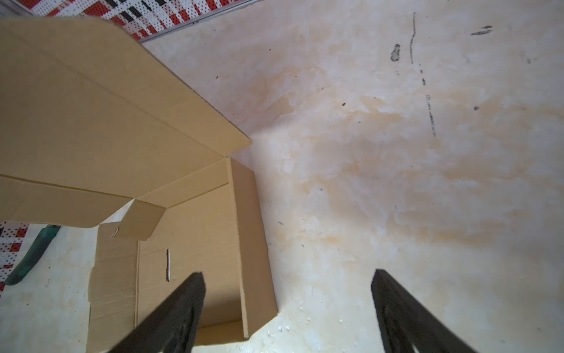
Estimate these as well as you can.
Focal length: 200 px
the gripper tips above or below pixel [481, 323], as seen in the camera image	Above.
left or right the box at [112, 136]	Left.
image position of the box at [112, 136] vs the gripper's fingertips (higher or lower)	Higher.
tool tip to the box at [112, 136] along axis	0.077 m.
